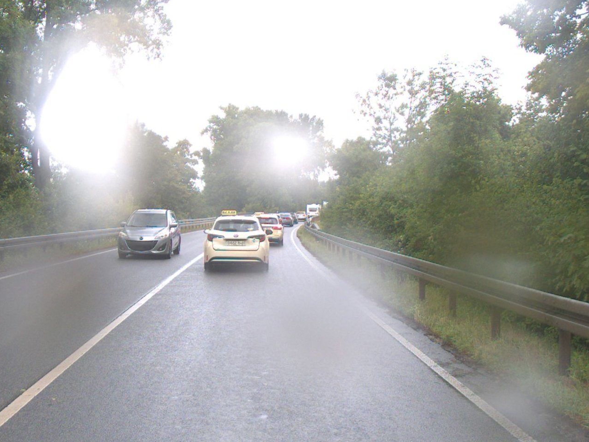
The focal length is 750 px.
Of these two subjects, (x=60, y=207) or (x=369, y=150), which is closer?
(x=60, y=207)

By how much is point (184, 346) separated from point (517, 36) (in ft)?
26.4

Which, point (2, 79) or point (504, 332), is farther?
point (2, 79)

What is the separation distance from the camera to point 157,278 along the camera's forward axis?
17466 millimetres

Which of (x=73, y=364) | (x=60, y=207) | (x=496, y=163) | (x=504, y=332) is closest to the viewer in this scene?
(x=73, y=364)

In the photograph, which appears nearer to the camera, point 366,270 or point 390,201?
point 366,270

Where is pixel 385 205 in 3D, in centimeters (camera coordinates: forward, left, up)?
(2322, -279, 45)

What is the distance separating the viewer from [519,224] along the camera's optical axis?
1064 cm

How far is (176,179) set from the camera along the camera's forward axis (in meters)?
69.3

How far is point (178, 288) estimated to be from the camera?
15491 millimetres

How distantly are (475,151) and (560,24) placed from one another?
5893 mm

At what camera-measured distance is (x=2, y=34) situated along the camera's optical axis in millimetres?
19325

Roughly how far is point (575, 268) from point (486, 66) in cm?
1040

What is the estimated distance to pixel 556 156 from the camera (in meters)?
13.1

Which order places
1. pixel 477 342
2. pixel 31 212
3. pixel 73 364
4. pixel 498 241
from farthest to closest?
pixel 31 212
pixel 498 241
pixel 477 342
pixel 73 364

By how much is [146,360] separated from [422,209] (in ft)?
39.4

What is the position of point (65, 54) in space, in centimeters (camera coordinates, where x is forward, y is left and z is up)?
(4702, 1466, 1016)

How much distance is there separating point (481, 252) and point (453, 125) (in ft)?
17.9

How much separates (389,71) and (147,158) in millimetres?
20826

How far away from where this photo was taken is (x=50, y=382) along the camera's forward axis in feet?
22.1

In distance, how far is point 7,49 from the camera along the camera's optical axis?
20.1m

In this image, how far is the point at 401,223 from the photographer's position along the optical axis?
893 inches

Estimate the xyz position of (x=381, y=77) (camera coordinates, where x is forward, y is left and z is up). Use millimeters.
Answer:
(49233, -5674, 8916)
